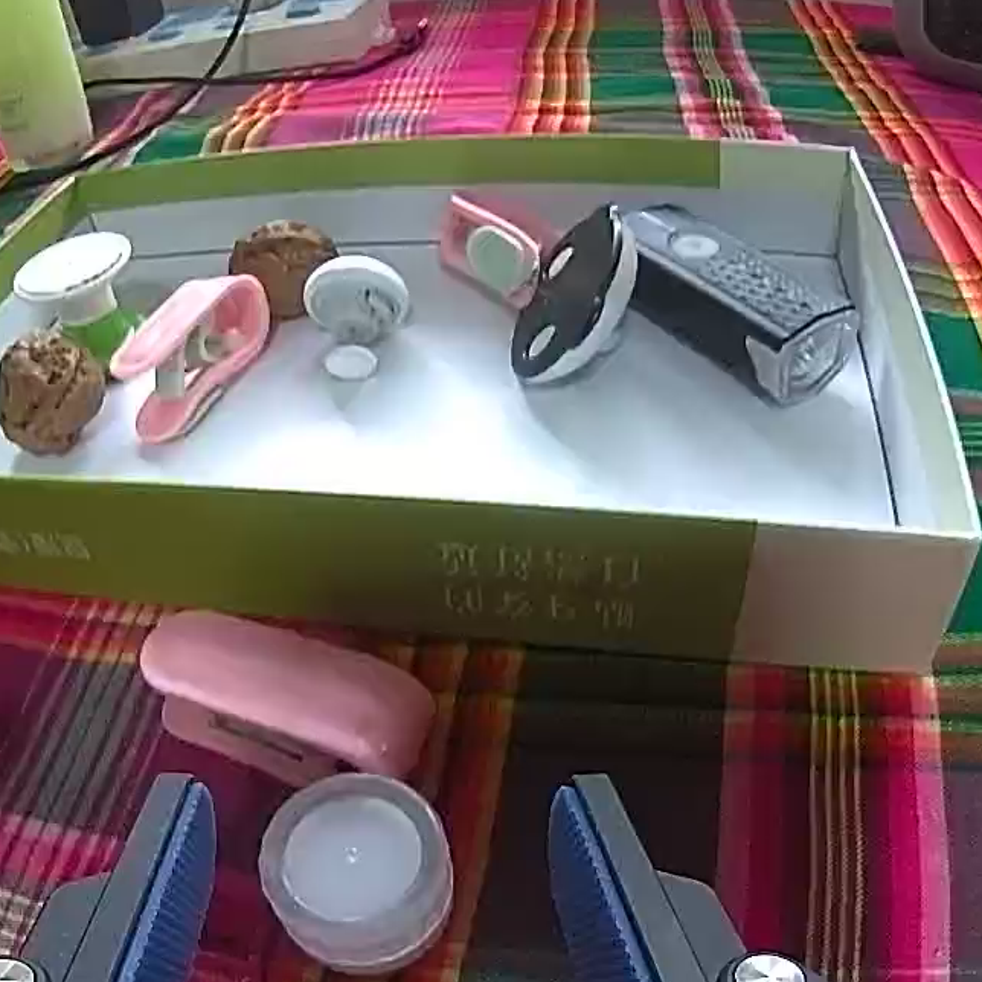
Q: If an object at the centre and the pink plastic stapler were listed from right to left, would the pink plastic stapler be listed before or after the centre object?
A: After
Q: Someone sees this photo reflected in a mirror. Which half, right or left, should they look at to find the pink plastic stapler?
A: Right
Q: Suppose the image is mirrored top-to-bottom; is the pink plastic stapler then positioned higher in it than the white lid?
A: No
